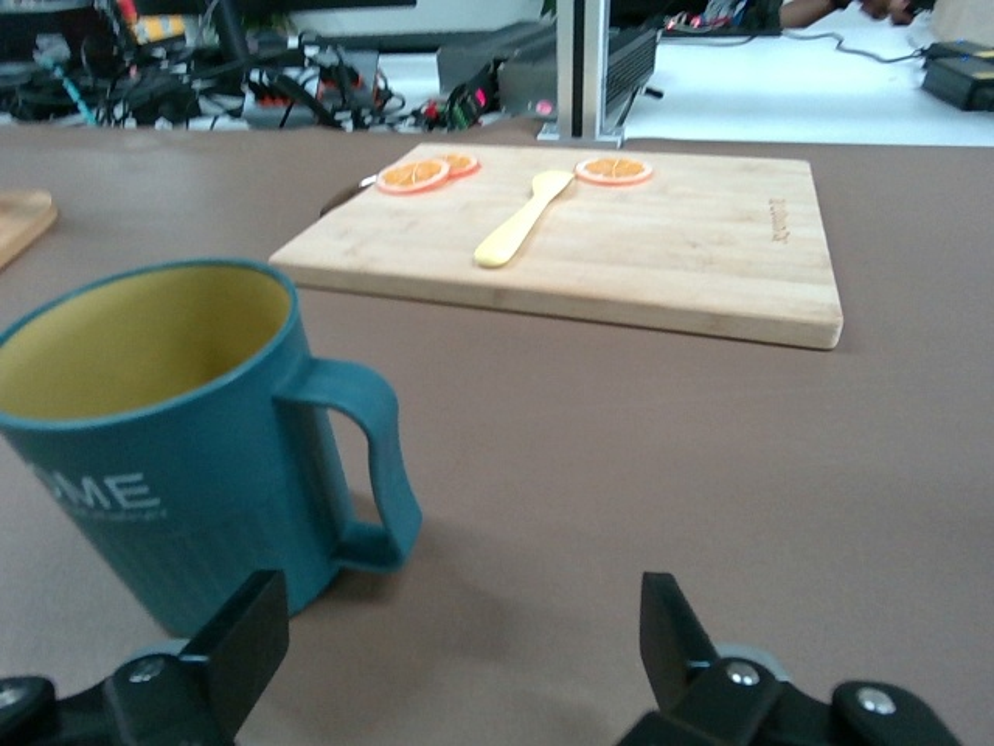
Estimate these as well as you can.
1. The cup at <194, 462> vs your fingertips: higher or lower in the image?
In the image, the cup at <194, 462> appears higher than the fingertips.
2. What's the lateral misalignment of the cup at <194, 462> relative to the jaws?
Looks like 0.065 m left.
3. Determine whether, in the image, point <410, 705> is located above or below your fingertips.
In the image, point <410, 705> is below the fingertips.
